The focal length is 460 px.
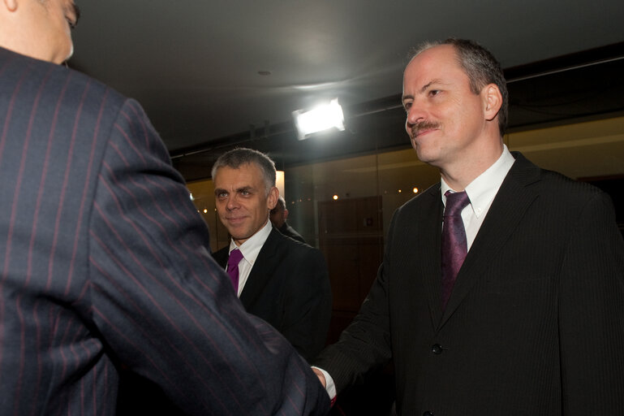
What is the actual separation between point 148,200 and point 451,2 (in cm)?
323

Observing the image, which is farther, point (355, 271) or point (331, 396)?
point (355, 271)

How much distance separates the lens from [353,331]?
170 cm

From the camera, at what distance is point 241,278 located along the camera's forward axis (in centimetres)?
230

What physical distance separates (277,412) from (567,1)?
3605 mm

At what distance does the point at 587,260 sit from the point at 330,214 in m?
5.78

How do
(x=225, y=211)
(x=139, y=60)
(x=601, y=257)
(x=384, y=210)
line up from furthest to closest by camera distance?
1. (x=384, y=210)
2. (x=139, y=60)
3. (x=225, y=211)
4. (x=601, y=257)

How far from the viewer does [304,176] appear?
23.9 feet

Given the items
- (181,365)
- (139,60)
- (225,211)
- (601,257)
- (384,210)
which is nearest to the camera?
(181,365)

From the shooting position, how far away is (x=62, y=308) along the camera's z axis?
2.05 ft

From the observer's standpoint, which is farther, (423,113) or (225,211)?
(225,211)

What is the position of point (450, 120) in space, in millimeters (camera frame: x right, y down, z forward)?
(465, -292, 1545)

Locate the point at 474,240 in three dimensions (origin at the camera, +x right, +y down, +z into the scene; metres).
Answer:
(0.48, 0.10, 1.38)

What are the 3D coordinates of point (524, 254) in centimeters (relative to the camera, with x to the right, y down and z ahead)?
(60, 13, 131)

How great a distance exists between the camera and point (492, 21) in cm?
358

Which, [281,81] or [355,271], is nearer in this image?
[281,81]

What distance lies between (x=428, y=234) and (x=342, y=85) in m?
3.92

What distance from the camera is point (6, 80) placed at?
0.59m

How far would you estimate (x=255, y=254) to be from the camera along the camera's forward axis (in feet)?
7.53

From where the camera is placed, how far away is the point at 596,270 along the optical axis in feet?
3.97

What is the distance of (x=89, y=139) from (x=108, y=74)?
451 cm

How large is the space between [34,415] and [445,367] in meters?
1.03

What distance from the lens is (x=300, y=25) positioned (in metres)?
3.62
